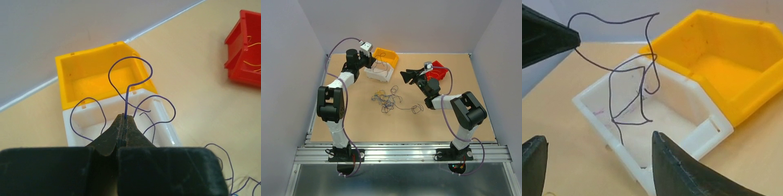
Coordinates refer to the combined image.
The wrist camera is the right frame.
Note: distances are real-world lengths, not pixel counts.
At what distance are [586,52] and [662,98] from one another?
341 millimetres

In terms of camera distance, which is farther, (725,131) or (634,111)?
(634,111)

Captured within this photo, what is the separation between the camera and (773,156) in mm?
354

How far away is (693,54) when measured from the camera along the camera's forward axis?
52.2cm

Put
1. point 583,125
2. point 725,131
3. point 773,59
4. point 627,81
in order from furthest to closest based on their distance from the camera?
point 583,125
point 627,81
point 773,59
point 725,131

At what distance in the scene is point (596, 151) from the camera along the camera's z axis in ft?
1.522

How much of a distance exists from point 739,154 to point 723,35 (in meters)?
0.184

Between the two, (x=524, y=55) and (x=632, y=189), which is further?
(x=632, y=189)

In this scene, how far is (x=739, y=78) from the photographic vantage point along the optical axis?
46.6 centimetres

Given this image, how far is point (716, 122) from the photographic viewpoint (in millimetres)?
363

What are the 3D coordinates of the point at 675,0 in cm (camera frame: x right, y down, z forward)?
(3.8, -16.5, 55.0)

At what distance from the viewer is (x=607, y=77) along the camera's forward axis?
0.455m

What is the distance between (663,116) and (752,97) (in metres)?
0.129

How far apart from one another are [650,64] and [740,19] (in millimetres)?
132

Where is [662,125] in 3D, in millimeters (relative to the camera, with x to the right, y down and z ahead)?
(13, 38, 450)

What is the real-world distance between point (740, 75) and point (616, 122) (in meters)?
0.192

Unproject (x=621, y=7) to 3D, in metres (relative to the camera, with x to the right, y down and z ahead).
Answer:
(-0.063, -0.182, 0.640)

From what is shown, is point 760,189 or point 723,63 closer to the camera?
point 760,189

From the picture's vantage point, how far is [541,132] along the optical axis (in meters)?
0.560

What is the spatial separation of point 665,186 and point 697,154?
245 millimetres

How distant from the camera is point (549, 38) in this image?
31.3cm

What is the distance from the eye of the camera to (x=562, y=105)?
607mm

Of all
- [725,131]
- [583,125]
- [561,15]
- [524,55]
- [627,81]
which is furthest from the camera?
[561,15]
